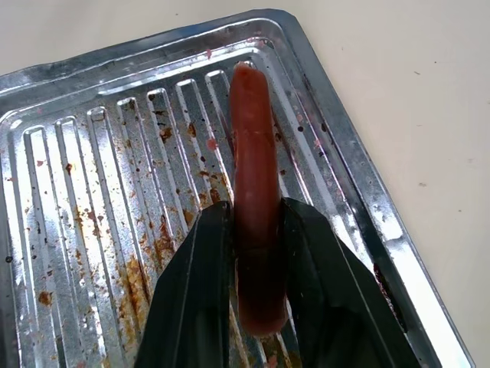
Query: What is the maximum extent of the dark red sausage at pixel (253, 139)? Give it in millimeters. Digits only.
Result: 91
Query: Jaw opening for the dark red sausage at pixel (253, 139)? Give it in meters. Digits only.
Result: 0.014
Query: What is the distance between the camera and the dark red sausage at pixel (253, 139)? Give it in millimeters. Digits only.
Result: 99
